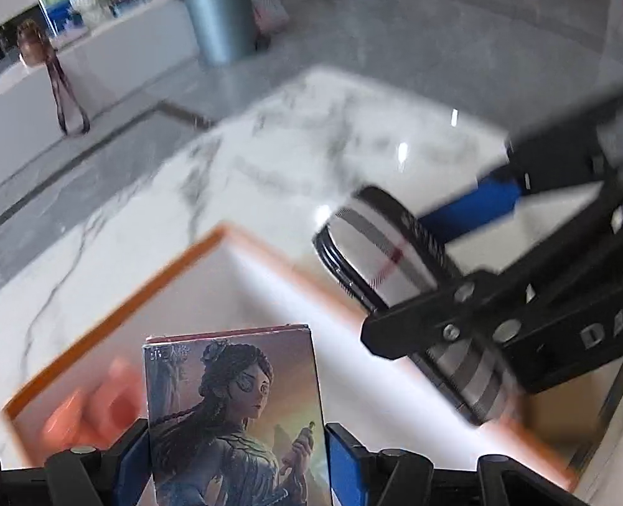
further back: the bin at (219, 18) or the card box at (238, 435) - The bin.
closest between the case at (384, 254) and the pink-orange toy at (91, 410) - The case.
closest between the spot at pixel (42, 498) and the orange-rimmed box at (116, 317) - The spot at pixel (42, 498).
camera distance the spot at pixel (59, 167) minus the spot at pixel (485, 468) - 133 centimeters.
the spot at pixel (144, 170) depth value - 131 centimeters.
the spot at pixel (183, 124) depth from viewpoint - 146 centimeters.
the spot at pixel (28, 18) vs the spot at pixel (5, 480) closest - The spot at pixel (5, 480).
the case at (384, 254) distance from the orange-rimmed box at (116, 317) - 22 centimeters.
